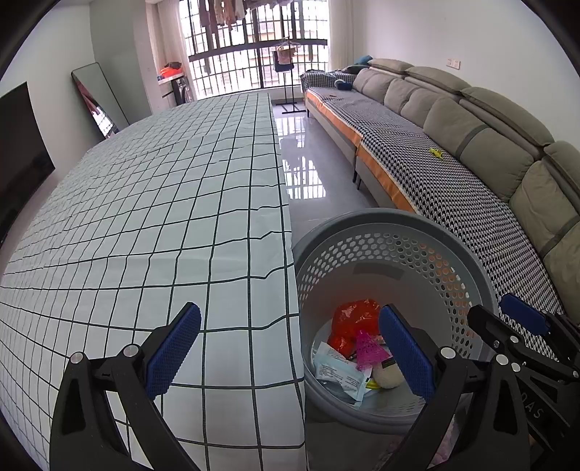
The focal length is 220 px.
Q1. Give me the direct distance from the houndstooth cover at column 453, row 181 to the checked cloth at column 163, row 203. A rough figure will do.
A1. 1051 mm

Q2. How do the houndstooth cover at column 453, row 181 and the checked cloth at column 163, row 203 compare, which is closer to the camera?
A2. The checked cloth

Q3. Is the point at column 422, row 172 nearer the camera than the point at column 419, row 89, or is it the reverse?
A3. The point at column 422, row 172

